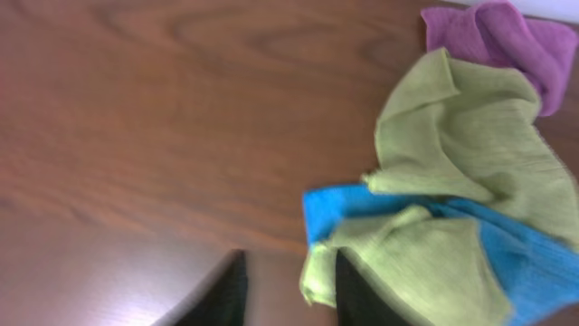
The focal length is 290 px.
1. Along the horizontal axis, is the end effector right of the fabric seen at (463, 265)? Return JSON.
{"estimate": false}
2. which way must the blue cloth seen at (534, 263) travel sideways to end up centred in the photo? Return JSON.
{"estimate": "left"}
3. Moving forward 20 cm, would the gripper's fingertips go farther than the fabric seen at (463, 265)? Return JSON.
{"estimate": true}
4. would the gripper's fingertips end up beyond the blue cloth seen at (534, 263) after going 34 cm forward? Return JSON.
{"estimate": true}
